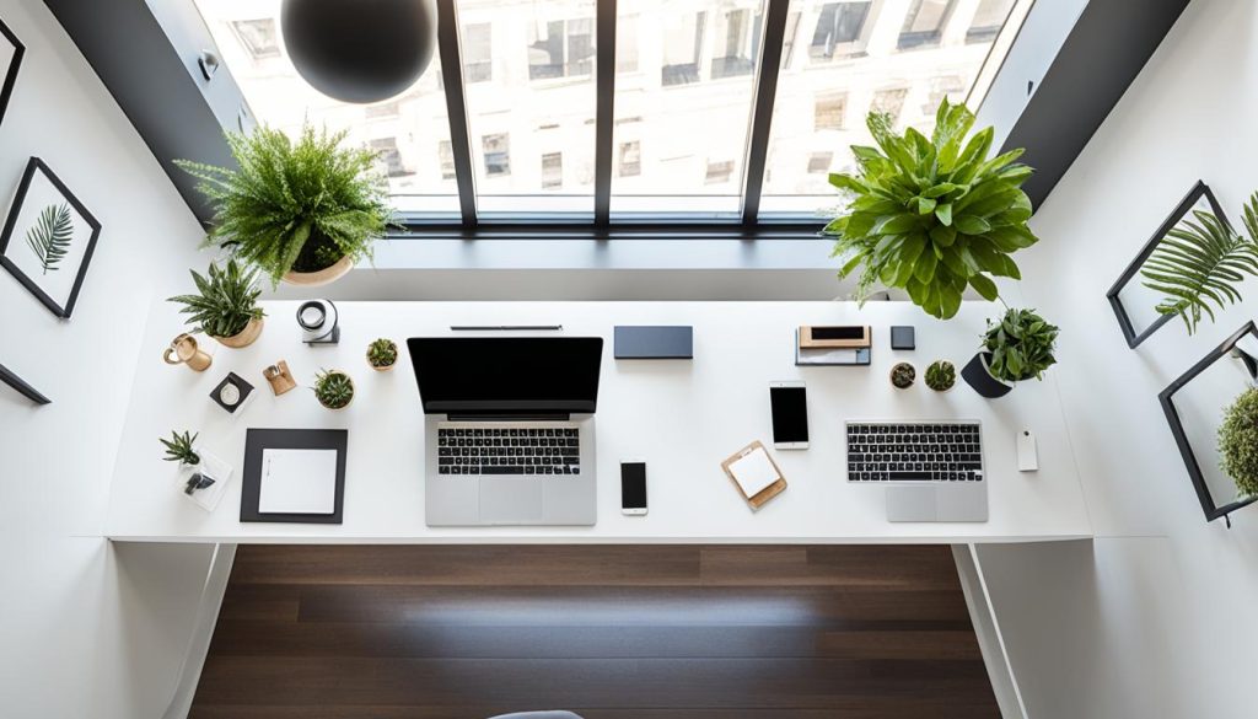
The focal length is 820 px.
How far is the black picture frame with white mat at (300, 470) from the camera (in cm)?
218.4
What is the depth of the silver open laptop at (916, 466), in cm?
221.5
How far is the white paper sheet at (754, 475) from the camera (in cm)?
219.7
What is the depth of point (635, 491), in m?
2.18
